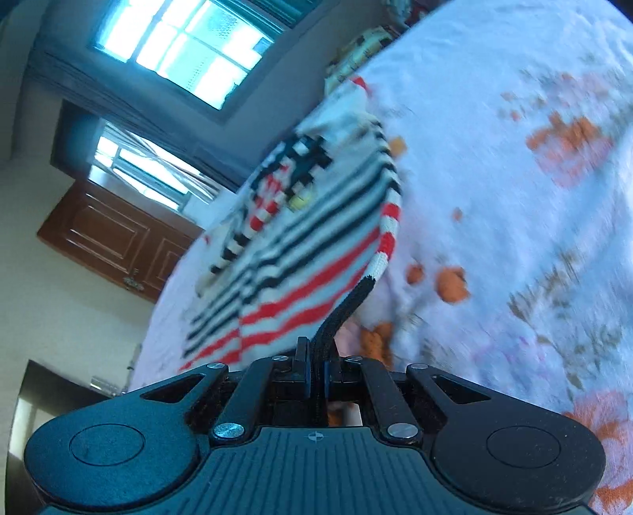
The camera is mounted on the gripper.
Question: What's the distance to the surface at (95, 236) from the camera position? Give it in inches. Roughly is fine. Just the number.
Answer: 74

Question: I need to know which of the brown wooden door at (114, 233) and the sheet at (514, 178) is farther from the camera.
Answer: brown wooden door

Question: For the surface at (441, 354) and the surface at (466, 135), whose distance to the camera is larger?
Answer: surface at (466, 135)

